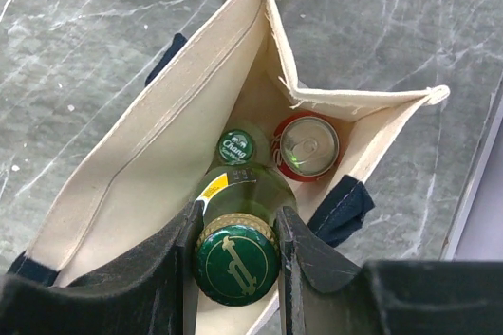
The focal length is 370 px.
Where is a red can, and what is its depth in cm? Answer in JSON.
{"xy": [306, 141], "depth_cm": 33.8}
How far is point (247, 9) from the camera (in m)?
0.21
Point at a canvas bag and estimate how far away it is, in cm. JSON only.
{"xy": [234, 70], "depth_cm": 24.4}
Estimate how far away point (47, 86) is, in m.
0.44
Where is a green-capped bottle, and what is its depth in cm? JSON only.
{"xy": [236, 267], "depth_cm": 11.6}
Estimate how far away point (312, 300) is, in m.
0.07
